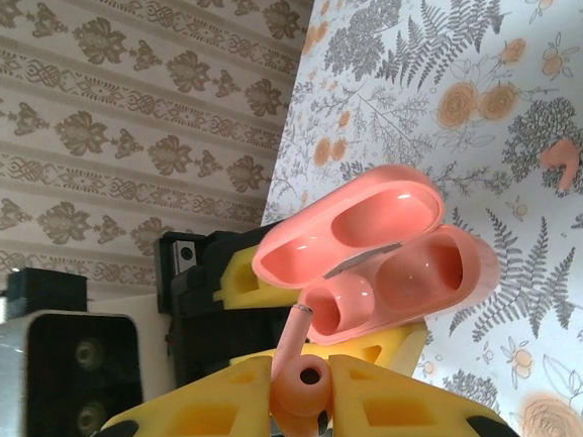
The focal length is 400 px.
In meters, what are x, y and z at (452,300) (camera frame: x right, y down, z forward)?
(0.040, 0.020, 0.096)

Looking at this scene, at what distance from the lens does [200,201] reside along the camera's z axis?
2.296ft

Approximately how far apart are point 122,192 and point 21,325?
58.5cm

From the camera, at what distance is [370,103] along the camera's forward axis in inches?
17.86

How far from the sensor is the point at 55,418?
10.0cm

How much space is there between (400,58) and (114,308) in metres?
0.385

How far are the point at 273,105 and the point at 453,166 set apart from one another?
462 millimetres

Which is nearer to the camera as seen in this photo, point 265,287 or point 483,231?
point 265,287

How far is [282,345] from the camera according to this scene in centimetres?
9.3

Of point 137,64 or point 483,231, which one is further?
point 137,64

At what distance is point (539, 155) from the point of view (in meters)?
0.268

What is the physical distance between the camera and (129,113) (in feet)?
2.067

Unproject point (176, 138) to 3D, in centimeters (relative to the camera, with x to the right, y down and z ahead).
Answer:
(-19.4, -13.4, 66.7)

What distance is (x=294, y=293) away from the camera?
0.434 ft

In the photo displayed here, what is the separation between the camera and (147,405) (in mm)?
69

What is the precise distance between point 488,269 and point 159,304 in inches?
5.02

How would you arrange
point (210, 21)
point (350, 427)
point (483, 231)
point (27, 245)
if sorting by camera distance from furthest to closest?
point (210, 21)
point (27, 245)
point (483, 231)
point (350, 427)
